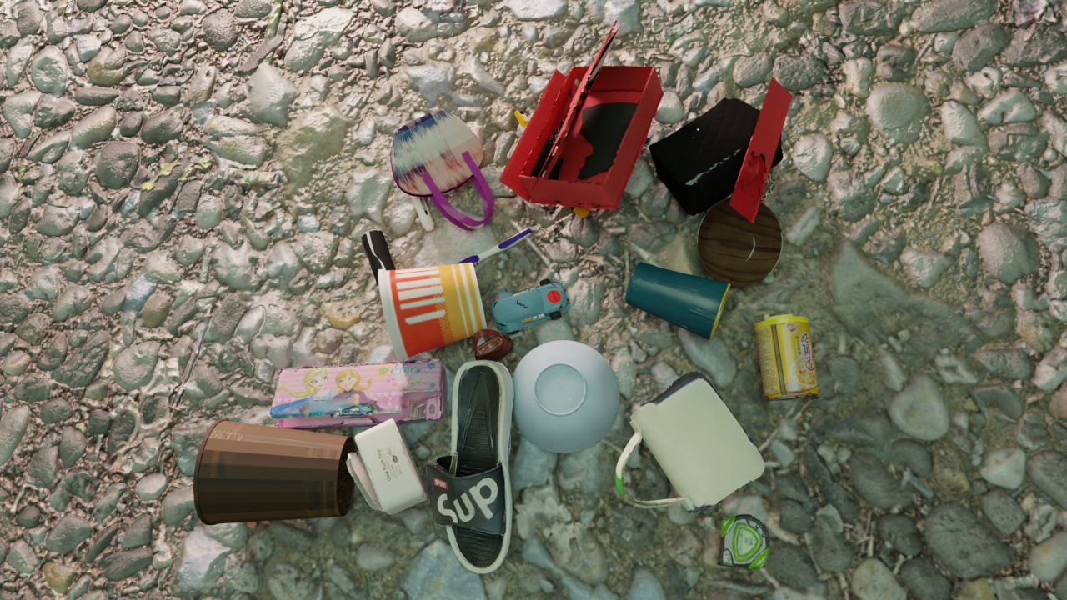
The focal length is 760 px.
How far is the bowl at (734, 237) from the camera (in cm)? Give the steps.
Opposite edges: (729, 198), (729, 284)
Real size ≈ 11.3 cm
Size in pixels = 284 − 198 = 86 px
Distance = focal length × real size / size in pixels = 760 × 11.3 / 86 = 99.9 cm
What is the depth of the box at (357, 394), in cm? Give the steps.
Opposite edges: (273, 400), (445, 389)
Real size ≈ 22.9 cm
Size in pixels = √((445 − 273)² + (400 − 389)²) = 172 px
Distance = focal length × real size / size in pixels = 760 × 22.9 / 172 = 101.2 cm
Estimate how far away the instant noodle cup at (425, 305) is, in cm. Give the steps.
Opposite edges: (383, 315), (480, 293)
Real size ≈ 13.1 cm
Size in pixels = √((480 − 383)² + (315 − 293)²) = 99 px
Distance = focal length × real size / size in pixels = 760 × 13.1 / 99 = 100.6 cm
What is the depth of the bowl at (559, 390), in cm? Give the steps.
Opposite edges: (565, 340), (565, 453)
Real size ≈ 14.6 cm
Size in pixels = 453 − 340 = 113 px
Distance = focal length × real size / size in pixels = 760 × 14.6 / 113 = 98.2 cm
